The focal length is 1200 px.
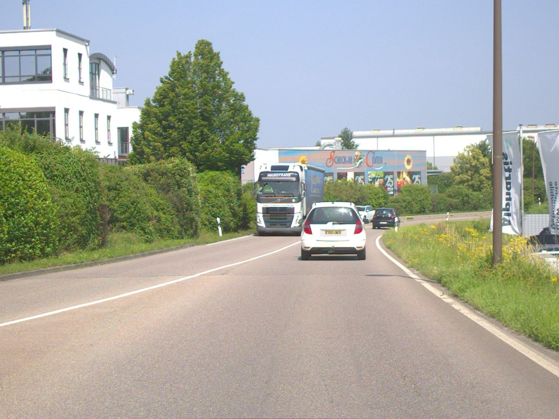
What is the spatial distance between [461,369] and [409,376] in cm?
64

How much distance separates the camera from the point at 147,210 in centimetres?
4283

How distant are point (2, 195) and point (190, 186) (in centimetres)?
2328

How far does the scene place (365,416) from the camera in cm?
836

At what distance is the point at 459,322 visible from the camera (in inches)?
584

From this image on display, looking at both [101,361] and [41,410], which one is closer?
[41,410]

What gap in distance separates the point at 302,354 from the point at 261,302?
6383 mm

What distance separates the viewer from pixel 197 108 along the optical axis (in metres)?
66.8

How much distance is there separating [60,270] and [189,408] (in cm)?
2033

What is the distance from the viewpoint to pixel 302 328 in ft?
46.3

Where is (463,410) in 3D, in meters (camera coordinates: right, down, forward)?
(1.33, 1.44, 8.67)

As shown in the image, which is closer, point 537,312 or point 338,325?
point 537,312

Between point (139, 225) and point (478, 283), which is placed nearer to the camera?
point (478, 283)

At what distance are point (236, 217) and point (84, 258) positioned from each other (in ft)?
106

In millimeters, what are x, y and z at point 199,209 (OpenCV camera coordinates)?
(-3375, 12, 50405)

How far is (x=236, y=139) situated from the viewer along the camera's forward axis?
70.8 meters

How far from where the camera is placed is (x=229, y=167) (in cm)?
6724

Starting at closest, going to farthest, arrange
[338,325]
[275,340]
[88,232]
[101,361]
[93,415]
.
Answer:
[93,415]
[101,361]
[275,340]
[338,325]
[88,232]

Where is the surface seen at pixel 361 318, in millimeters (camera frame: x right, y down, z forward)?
(1059, 1392, 15475)

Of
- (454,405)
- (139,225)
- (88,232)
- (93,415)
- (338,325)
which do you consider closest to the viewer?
(93,415)

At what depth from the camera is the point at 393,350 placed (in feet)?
39.3

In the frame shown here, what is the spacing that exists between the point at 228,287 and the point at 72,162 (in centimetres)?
1473

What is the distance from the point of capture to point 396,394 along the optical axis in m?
9.29
